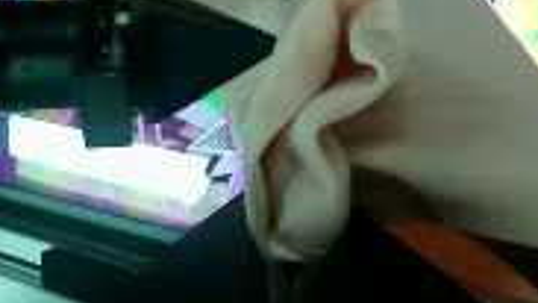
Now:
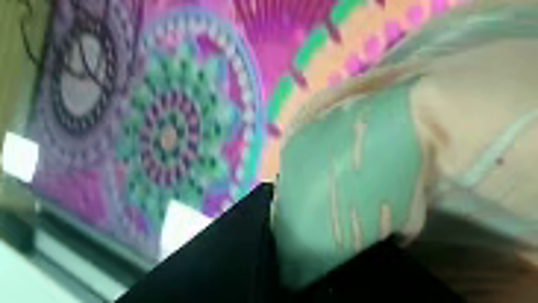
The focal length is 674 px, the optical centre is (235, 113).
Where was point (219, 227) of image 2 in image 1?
on the gripper
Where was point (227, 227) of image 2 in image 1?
on the gripper
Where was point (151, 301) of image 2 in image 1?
on the gripper
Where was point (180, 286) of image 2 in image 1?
on the gripper
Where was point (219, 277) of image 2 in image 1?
on the gripper
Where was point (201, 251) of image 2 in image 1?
on the gripper
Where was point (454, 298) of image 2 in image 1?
on the gripper
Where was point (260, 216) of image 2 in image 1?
on the gripper
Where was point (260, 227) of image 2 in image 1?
on the gripper
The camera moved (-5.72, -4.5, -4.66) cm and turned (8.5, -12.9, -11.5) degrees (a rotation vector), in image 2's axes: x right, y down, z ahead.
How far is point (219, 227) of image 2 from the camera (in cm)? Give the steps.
Match in image 1: it moves with the camera, so can't triangulate
Depth by eye ≈ 13.3 cm
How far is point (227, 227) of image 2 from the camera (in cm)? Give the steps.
Match in image 1: it moves with the camera, so can't triangulate
Depth by eye ≈ 13.3 cm
